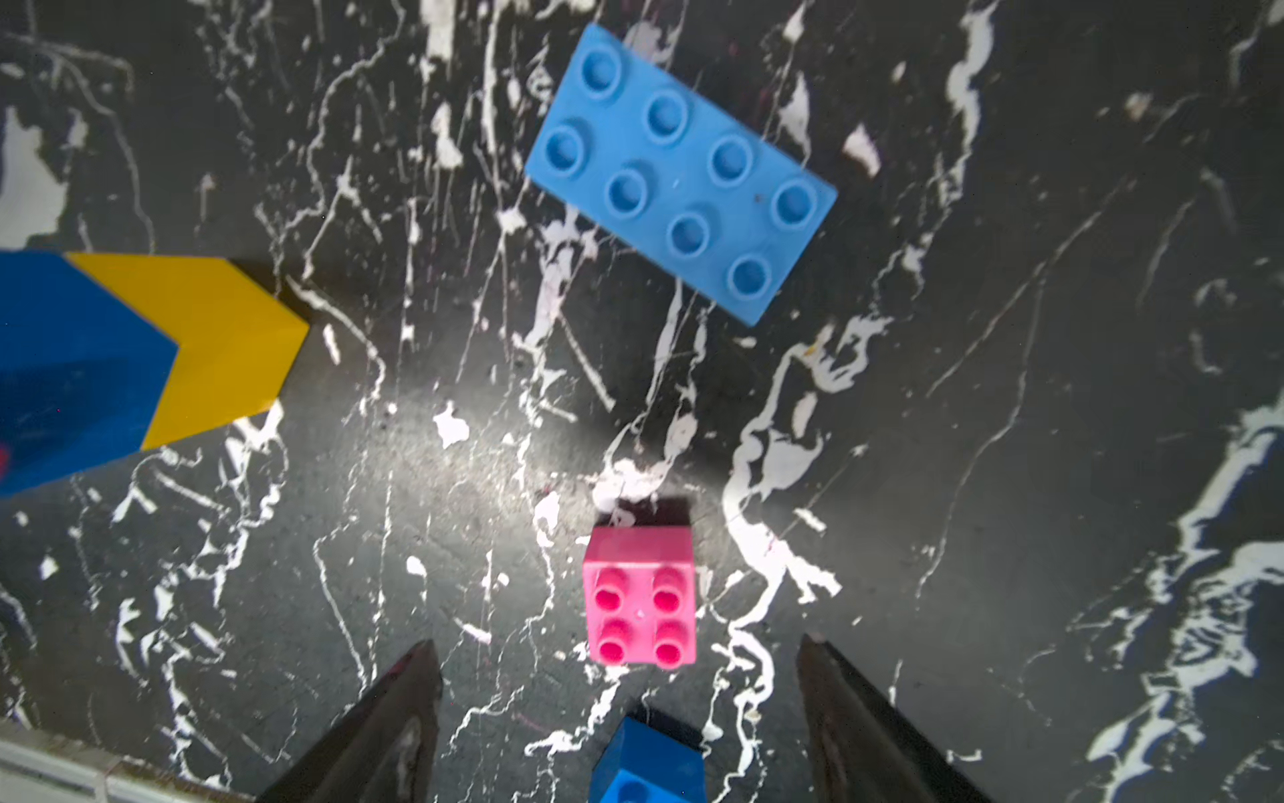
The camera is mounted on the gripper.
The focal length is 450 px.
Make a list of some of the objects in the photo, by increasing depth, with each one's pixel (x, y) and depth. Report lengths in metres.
- blue toy brick: [653, 162], 0.100 m
- pink toy brick: [639, 587], 0.126 m
- light blue toy brick: [640, 763], 0.149 m

